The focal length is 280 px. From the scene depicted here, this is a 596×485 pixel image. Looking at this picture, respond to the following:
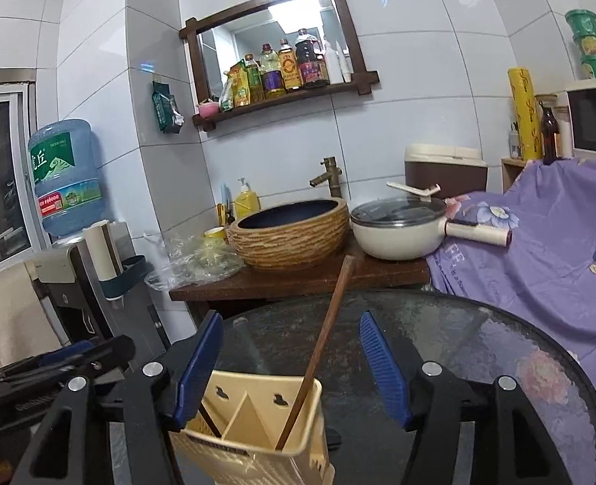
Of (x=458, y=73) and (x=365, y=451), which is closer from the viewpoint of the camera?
(x=365, y=451)

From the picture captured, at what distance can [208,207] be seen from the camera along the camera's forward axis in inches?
45.55

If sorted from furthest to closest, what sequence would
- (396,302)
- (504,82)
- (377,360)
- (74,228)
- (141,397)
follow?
(504,82), (74,228), (396,302), (377,360), (141,397)

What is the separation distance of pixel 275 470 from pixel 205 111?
1147mm

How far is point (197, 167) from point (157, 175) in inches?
10.67

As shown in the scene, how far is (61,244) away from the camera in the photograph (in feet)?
2.21

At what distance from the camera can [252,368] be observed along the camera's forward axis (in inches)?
17.55

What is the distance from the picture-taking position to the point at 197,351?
0.305 feet

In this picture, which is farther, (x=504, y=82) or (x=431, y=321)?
(x=504, y=82)

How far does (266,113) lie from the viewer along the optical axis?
3.438 feet

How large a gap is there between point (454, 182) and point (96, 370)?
0.93 meters

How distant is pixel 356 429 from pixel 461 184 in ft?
2.56

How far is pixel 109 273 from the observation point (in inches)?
27.10

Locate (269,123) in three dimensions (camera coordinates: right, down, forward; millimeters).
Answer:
(-114, -488, 1061)

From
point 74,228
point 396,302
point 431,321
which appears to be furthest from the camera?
point 74,228

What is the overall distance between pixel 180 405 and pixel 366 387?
1.167ft

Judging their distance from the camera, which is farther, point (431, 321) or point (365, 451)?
point (431, 321)

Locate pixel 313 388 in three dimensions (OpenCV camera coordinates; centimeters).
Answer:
(1.2, 11.1, 19.0)

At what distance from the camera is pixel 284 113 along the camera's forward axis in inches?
40.77

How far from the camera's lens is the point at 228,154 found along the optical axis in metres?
1.13

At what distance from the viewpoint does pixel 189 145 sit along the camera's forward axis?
104.5 cm

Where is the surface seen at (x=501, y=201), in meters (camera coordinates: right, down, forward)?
(0.620, -0.123, 0.670)

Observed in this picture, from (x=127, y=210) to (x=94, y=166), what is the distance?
212 millimetres
